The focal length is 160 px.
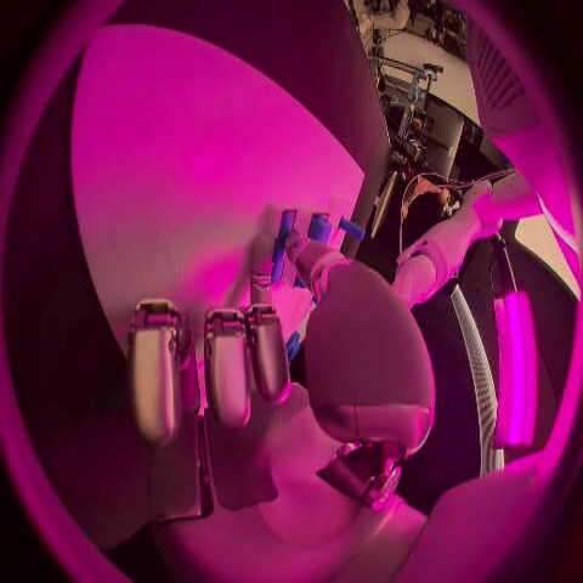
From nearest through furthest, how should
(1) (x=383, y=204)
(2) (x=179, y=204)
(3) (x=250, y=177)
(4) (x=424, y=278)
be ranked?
1. (2) (x=179, y=204)
2. (3) (x=250, y=177)
3. (4) (x=424, y=278)
4. (1) (x=383, y=204)

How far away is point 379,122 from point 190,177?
382 mm

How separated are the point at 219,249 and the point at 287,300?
0.139 m

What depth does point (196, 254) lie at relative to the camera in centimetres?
8.2

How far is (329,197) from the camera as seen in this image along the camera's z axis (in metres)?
0.190

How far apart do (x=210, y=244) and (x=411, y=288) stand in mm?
396

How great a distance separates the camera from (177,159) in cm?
5.2

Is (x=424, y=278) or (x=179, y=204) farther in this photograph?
(x=424, y=278)

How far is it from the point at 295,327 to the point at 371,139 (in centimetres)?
33.5

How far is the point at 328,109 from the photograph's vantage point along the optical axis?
11.1 centimetres

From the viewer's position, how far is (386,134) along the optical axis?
1.074 feet

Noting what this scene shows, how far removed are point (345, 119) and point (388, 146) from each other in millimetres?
434

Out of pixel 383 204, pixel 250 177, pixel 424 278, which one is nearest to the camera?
pixel 250 177

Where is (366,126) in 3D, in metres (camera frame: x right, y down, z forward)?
(0.126, -0.210, 0.193)

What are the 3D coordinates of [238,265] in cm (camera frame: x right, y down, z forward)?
(-3.5, -1.5, 11.5)

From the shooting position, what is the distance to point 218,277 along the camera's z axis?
0.103 m

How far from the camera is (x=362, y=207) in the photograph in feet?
1.335

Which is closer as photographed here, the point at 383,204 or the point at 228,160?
the point at 228,160

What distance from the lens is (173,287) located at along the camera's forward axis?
7.8cm

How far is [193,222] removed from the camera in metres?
0.073

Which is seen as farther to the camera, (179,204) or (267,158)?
(267,158)

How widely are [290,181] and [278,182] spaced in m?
0.015

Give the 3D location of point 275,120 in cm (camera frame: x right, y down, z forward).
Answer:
(-0.7, -8.3, 7.9)
